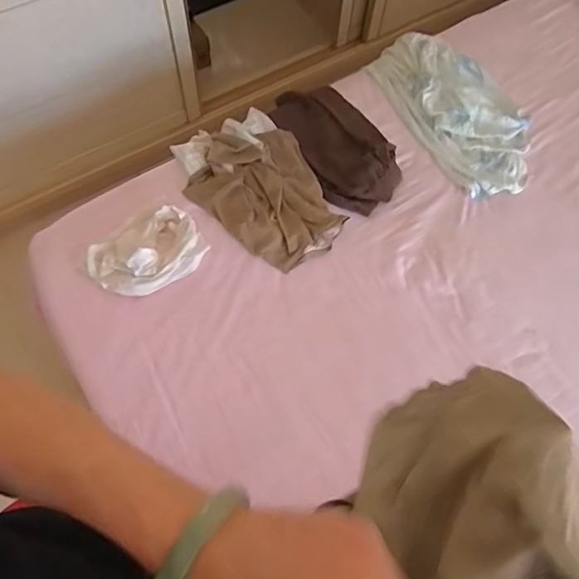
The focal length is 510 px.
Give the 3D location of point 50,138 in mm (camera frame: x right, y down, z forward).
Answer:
(-650, -409, 1375)

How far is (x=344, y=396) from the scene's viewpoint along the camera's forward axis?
2.982 feet

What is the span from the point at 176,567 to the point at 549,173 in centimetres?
119.8

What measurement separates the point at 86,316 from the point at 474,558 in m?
0.87

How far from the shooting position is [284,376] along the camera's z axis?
0.93 metres

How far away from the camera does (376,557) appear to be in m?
0.21

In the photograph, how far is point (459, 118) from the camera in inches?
46.22

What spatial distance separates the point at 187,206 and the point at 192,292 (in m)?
0.20

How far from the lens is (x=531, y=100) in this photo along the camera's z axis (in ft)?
4.08

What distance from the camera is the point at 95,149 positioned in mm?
1493

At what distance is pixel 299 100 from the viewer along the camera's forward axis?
1211mm

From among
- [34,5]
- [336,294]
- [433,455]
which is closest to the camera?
[433,455]

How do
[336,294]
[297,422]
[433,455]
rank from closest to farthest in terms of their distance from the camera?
[433,455] → [297,422] → [336,294]

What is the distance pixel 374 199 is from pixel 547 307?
412 mm

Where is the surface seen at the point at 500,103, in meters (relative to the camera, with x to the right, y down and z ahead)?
(0.510, -0.450, 1.221)

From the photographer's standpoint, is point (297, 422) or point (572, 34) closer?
point (297, 422)

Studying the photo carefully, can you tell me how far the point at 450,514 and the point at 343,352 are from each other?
2.194 ft

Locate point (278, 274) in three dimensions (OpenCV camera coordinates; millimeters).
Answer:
(-23, -29, 1024)

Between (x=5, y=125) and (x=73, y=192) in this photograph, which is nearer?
(x=5, y=125)

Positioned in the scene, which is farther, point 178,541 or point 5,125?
point 5,125

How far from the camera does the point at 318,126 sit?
3.846ft

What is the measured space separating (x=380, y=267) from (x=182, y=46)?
2.833 feet

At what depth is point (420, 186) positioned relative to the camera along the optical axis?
1139 mm
